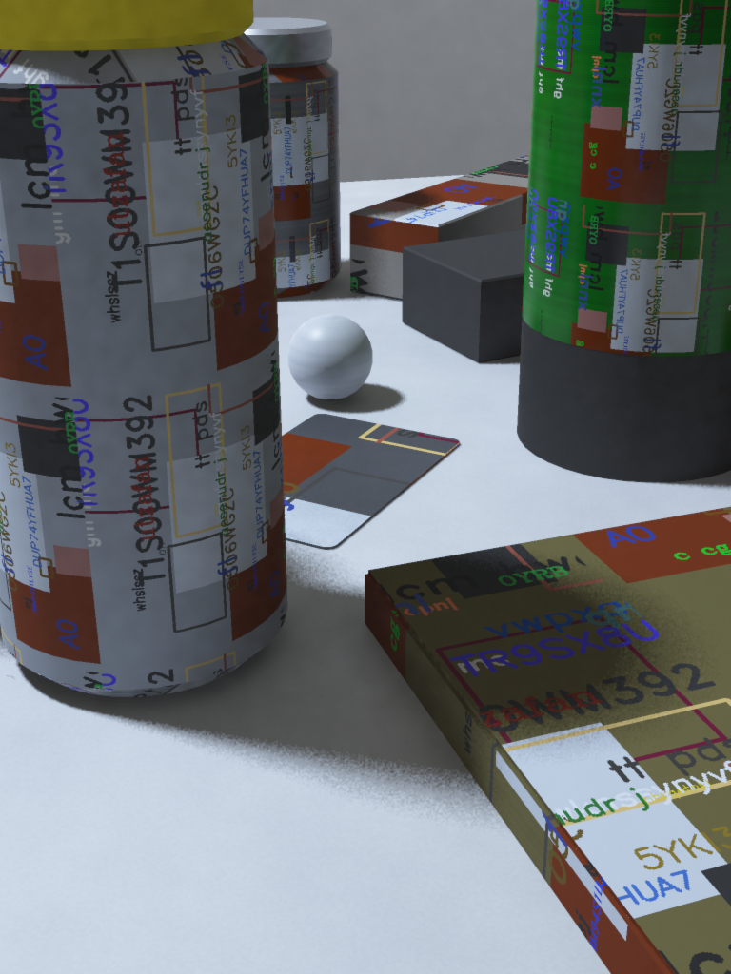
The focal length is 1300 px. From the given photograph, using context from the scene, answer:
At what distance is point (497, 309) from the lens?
0.485m

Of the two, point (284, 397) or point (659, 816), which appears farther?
point (284, 397)

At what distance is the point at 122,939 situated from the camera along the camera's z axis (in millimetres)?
222

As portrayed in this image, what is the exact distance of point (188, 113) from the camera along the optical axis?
0.238 m

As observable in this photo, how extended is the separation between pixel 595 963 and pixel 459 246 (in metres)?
0.352

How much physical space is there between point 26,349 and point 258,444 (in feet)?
0.173

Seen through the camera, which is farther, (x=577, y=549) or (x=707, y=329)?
(x=707, y=329)

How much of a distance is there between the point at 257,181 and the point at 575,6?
0.456 ft

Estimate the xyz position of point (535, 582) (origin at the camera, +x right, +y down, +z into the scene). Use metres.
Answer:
(0.040, 0.022, 0.306)

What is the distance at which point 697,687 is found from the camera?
266mm

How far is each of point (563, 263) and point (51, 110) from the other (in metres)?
0.186

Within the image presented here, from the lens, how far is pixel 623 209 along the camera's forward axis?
1.183 feet

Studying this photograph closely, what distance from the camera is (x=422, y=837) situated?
0.246 metres

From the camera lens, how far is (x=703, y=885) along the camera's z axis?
21.3cm

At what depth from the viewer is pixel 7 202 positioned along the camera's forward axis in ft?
0.787

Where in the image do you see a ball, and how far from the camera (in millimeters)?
[329, 357], 438 millimeters

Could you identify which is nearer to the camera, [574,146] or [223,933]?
[223,933]

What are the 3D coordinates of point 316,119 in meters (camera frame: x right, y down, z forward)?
(-0.020, -0.153, 0.543)
